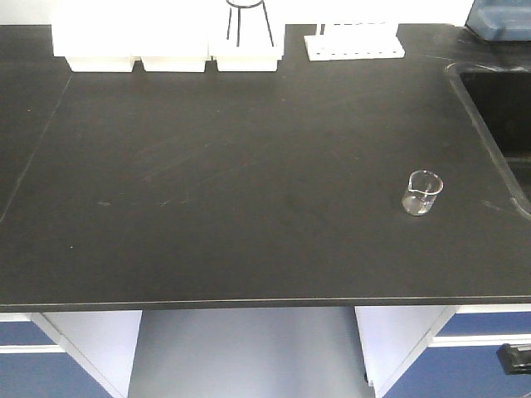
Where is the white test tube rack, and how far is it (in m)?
(341, 40), 0.938 m
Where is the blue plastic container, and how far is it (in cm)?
(491, 20), 97.2 cm
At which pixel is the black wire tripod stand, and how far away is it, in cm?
(238, 16), 100.4 cm
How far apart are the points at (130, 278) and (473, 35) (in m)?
0.95
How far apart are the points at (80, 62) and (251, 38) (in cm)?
39.3
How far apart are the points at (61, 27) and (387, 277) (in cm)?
80.6
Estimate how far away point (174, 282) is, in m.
0.57
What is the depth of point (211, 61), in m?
0.91
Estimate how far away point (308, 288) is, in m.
0.56
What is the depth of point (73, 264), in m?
0.59
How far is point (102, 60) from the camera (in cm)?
87.3
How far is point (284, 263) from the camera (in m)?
0.59
